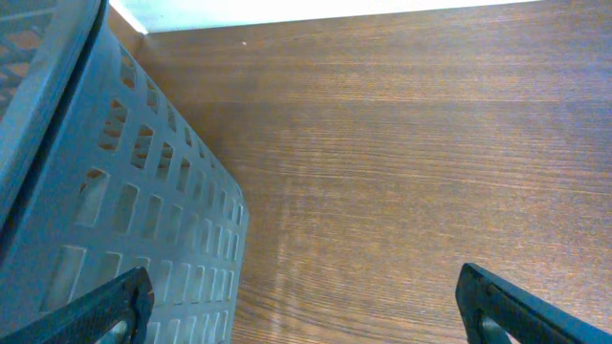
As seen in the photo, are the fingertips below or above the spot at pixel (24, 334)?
In the photo, the fingertips are above the spot at pixel (24, 334).
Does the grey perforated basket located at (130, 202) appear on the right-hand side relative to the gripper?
No.
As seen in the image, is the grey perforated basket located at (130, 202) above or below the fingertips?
In the image, the grey perforated basket located at (130, 202) is above the fingertips.
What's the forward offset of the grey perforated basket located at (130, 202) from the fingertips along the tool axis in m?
Around 0.069 m forward.
